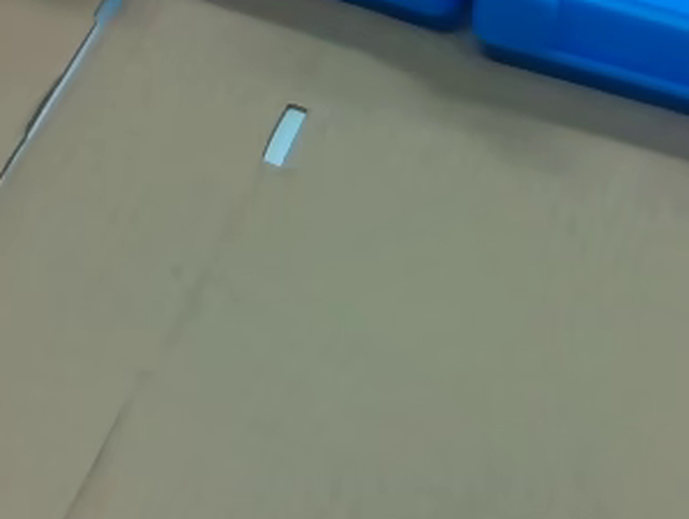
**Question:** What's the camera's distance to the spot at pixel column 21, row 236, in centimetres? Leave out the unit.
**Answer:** 48.4

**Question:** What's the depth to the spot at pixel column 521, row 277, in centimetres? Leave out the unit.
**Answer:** 48.6

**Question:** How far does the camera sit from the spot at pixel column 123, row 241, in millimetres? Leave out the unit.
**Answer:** 485

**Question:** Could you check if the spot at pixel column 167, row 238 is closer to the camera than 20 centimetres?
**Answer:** no

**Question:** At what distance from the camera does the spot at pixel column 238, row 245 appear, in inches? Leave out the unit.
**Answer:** 19.2

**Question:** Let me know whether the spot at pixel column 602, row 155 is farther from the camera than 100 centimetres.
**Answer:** no

